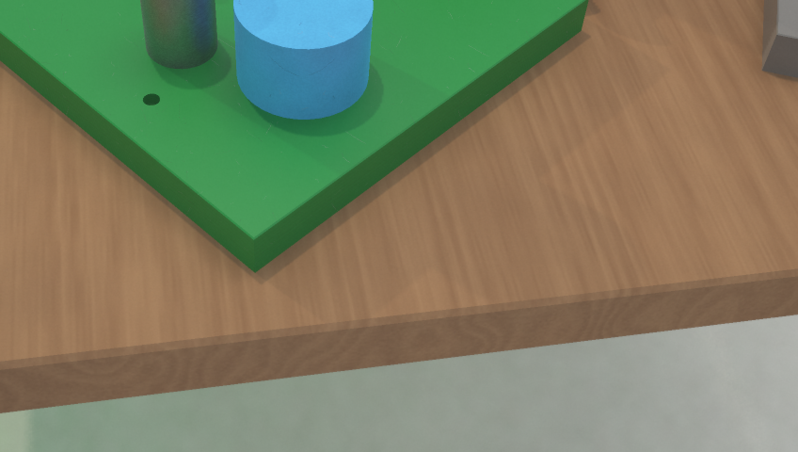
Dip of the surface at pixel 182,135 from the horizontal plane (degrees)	0
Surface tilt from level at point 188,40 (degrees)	90
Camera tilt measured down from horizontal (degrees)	50
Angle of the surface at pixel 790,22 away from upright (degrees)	90
